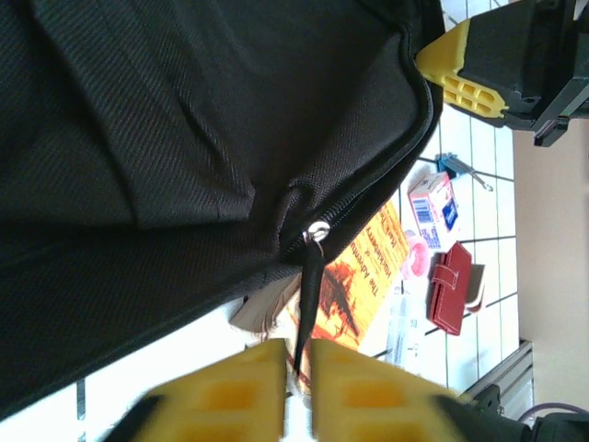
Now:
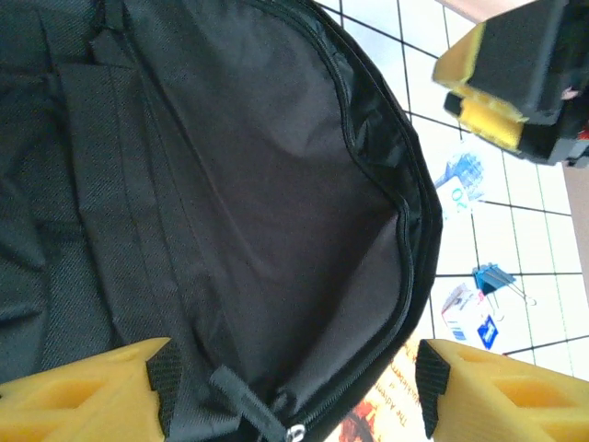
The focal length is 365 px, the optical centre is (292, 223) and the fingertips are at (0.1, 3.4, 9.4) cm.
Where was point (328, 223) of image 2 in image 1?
[320, 37]
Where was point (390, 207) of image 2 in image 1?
[389, 30]
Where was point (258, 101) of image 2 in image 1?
out of view
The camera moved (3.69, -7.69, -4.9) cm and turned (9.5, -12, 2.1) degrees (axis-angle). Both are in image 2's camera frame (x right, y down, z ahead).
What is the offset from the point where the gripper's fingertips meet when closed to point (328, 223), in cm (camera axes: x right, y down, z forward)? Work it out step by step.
In image 1: (320, 37)
Lens distortion: small
Corrected for the turn = (320, 37) rotated by (-9.5, 12, -2.1) degrees = (389, 101)
Shift in y = 101 - 223 = -122 px
Pixels from centre = 101 - 223 = -122 px
Depth = (focal length * move down - pixels from centre * move ahead) / shift = (365 * (-7.69) - (-122) * (-4.9)) / (-122) = (-2806.85 - 597.8) / (-122) = -3404.65 / (-122) = 27.9 cm
Right of the camera = (x - centre x) * depth / focal length = (328 - 292) * 27.9 / 365 = 2.8 cm
Down from the camera = (y - centre y) * depth / focal length = (223 - 223) * 27.9 / 365 = 0.0 cm
From the fingertips = (right, down, depth) - fingertips = (2.8, 0.0, 27.9) - (0.1, 3.4, 9.4) = (2.7, -3.4, 18.5) cm
Between the fingers? no
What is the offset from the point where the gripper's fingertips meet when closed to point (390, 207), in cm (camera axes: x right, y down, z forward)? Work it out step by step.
In image 1: (389, 30)
Lens distortion: small
Corrected for the turn = (389, 30) rotated by (-9.5, 12, -2.1) degrees = (460, 86)
Shift in y = 86 - 207 = -121 px
Pixels from centre = 86 - 223 = -137 px
Depth = (focal length * move down - pixels from centre * move ahead) / shift = (365 * (-7.69) - (-137) * (-4.9)) / (-121) = (-2806.85 - 671.3) / (-121) = -3478.15 / (-121) = 28.7 cm
Right of the camera = (x - centre x) * depth / focal length = (390 - 292) * 28.7 / 365 = 7.7 cm
Down from the camera = (y - centre y) * depth / focal length = (207 - 223) * 28.7 / 365 = -1.3 cm
From the fingertips = (right, down, depth) - fingertips = (7.7, -1.3, 28.7) - (0.1, 3.4, 9.4) = (7.6, -4.7, 19.3) cm
Between the fingers? no
